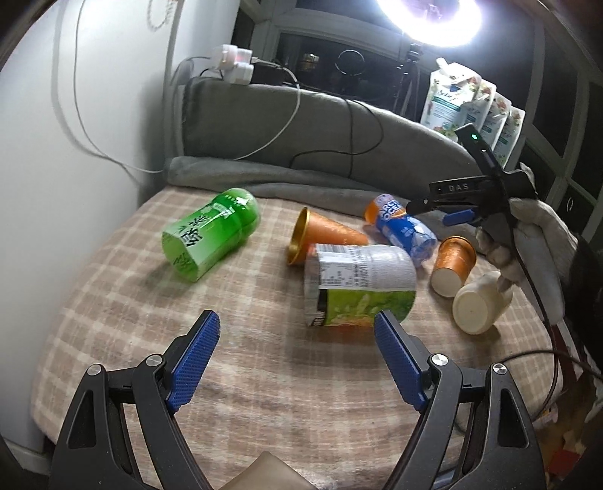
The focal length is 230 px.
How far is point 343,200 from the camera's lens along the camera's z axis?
1.318 feet

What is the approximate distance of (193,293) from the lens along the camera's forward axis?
0.22 metres

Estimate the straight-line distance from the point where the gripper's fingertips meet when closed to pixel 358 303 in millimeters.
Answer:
79

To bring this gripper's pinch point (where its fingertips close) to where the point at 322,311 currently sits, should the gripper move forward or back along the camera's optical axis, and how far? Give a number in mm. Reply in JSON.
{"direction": "forward", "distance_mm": 57}

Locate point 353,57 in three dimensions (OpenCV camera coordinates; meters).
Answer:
(0.271, -0.924, 0.797)

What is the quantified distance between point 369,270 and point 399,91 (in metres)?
0.43

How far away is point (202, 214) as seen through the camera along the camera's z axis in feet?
0.77

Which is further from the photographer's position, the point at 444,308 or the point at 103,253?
the point at 444,308

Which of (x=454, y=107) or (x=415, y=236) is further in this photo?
(x=454, y=107)

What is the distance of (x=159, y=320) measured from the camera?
189 mm

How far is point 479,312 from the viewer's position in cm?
21.8

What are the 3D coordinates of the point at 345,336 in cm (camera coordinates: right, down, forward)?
(4.9, 8.7, 22.2)

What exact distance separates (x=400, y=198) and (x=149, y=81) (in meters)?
0.53

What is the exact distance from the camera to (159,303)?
0.666 feet

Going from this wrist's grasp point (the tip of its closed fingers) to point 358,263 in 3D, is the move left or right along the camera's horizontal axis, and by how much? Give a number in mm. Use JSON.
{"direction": "right", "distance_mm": 53}

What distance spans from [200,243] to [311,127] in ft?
0.93

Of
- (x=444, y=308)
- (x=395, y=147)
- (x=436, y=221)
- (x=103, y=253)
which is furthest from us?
(x=436, y=221)

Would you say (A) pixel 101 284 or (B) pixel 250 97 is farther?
(B) pixel 250 97

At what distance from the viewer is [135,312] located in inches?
7.33

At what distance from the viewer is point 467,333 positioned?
23.6 cm

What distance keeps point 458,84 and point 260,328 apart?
65.4 cm

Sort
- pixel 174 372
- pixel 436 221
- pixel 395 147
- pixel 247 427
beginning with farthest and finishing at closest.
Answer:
pixel 436 221, pixel 395 147, pixel 247 427, pixel 174 372

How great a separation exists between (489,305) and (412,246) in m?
0.14

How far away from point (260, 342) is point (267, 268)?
0.10 m

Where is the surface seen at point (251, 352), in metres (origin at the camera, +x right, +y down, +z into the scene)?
(-0.040, 0.090, 0.190)

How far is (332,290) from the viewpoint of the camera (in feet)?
0.60

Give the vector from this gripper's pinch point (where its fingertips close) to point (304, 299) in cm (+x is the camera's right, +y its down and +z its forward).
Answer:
(0.9, 1.7, 11.4)
